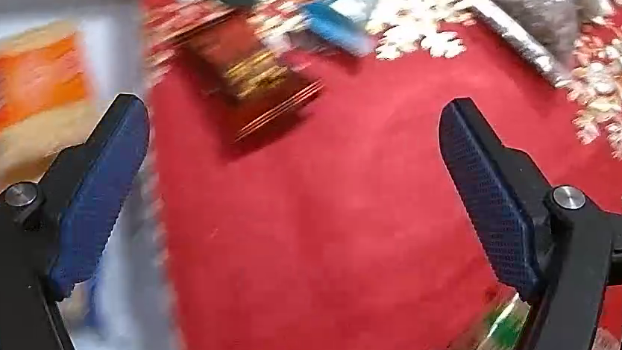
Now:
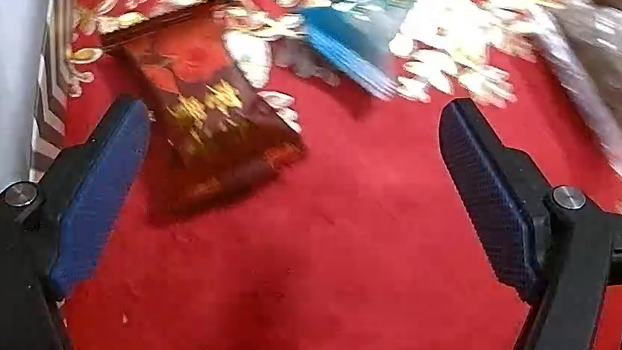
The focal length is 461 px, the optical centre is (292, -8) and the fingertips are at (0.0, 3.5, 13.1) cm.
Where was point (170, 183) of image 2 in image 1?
[233, 124]
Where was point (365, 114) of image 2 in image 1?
[355, 72]
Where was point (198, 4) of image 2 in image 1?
[230, 13]
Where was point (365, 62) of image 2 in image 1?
[350, 34]
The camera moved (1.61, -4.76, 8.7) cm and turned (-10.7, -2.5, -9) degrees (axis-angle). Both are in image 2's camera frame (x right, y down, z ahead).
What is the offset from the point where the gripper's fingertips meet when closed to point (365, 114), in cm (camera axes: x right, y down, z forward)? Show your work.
Same point in image 1: (355, 72)
Lens distortion: small
With the camera's turn undone = (355, 72) rotated by (10.7, 2.5, 9) degrees = (368, -4)
Disparity in y = -4 - 114 = -118 px
Pixels from centre = -4 - (-8) = 4 px
Depth = (focal length * move down - pixels from centre * move ahead) / disparity = (461 * (-4.76) - 4 * 8.7) / (-118) = (-2194.36 - 34.8) / (-118) = -2229.16 / (-118) = 18.9 cm
Right of the camera ≈ 3.1 cm
Down from the camera ≈ 5.2 cm
Offset = (right, down, depth) - fingertips = (3.1, 5.2, 18.9) - (0.0, 3.5, 13.1) = (3.1, 1.7, 5.8) cm
Would closing now pinch that exact spot? no
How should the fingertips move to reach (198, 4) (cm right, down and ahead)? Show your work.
Same point in image 1: (230, 13)
Lens distortion: small
With the camera's turn undone = (230, 13) rotated by (10.7, 2.5, 9) degrees = (254, -82)
Disparity in y = -82 - 4 = -86 px
Pixels from centre = -82 - (-8) = -74 px
Depth = (focal length * move down - pixels from centre * move ahead) / disparity = (461 * (-4.76) - (-74) * 8.7) / (-86) = (-2194.36 - (-643.8)) / (-86) = -1550.56 / (-86) = 18.0 cm
Right of the camera = (x - centre x) * depth / focal length = (198 - 292) * 18.0 / 461 = -3.7 cm
Down from the camera = (y - centre y) * depth / focal length = (4 - (-8)) * 18.0 / 461 = 0.5 cm
Offset = (right, down, depth) - fingertips = (-3.7, 0.5, 18.0) - (0.0, 3.5, 13.1) = (-3.7, -3.0, 4.9) cm
Would closing now pinch that exact spot? no
